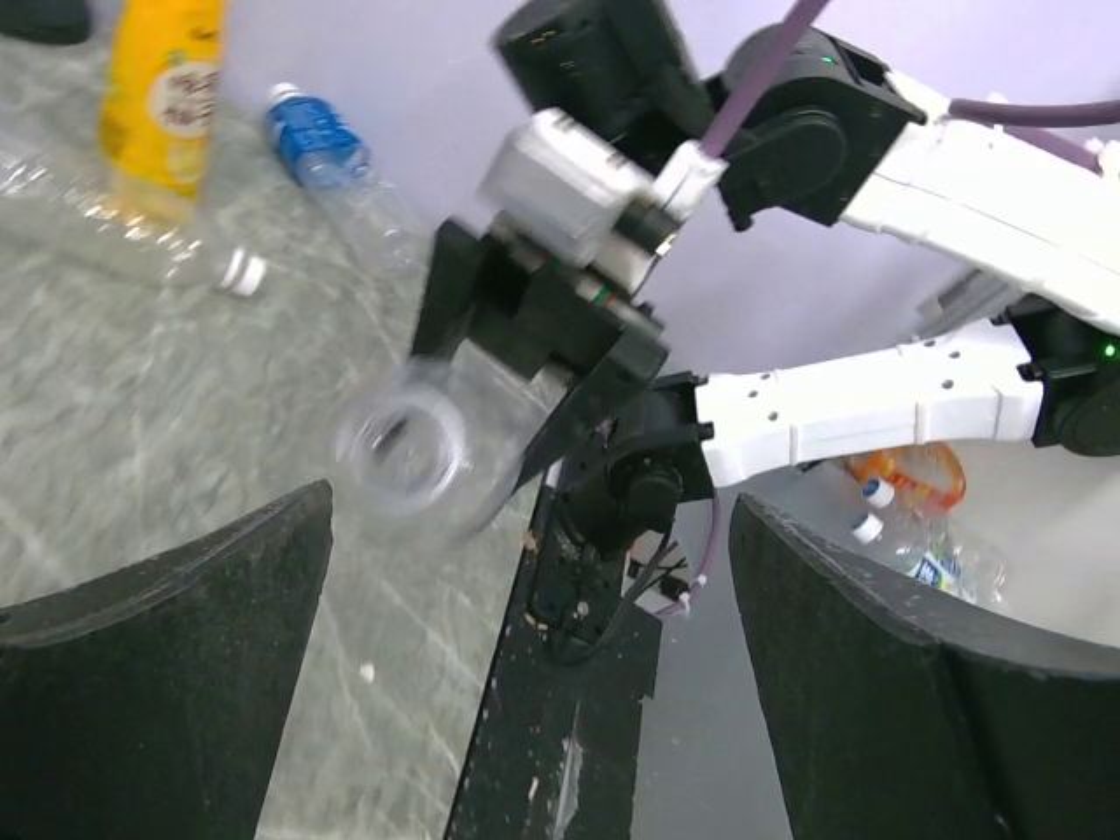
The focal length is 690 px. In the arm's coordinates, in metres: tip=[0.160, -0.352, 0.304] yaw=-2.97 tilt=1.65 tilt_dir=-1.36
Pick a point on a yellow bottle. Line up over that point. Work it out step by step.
Yellow bottle: at (158, 109)
Where the gripper would land: (250, 816)
Offset right in the image ≈ -0.193 m
Offset up in the image ≈ 0.344 m
Image right, in the arm's axes = (cos(yaw), sin(yaw)) = (cos(-2.97), sin(-2.97)) = (-0.985, -0.171)
Image up, in the arm's axes = (-sin(yaw), cos(yaw)) = (0.171, -0.985)
Move = offset right × image right + offset up × image up = -0.193 × (-0.985, -0.171) + 0.344 × (0.171, -0.985) = (0.249, -0.306) m
Target = tip + move = (0.160, -0.352) + (0.249, -0.306) = (0.409, -0.658) m
Length of the move = √(0.249² + (-0.306)²) = 0.395 m
Lined up to begin with (within 0.02 m)? 0.395 ≥ 0.02, so no
